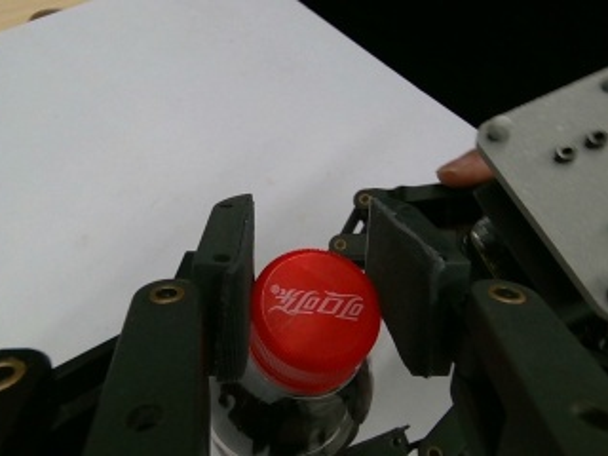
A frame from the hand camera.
| range to the spot at pixel (333, 183) | 37.6cm |
| the spot at pixel (299, 371) range from camera | 9.1cm |
| dist the spot at pixel (394, 303) to the spot at pixel (413, 109) | 40.7cm |
| the spot at pixel (82, 42) camera range | 36.7cm |
| the spot at pixel (413, 109) vs the spot at pixel (525, 209) farther | the spot at pixel (413, 109) |
| closer to camera (the spot at pixel (251, 162) vs the spot at pixel (394, 303)) | the spot at pixel (394, 303) |
| the spot at pixel (82, 42) to the spot at pixel (251, 162) dist | 19.4cm |
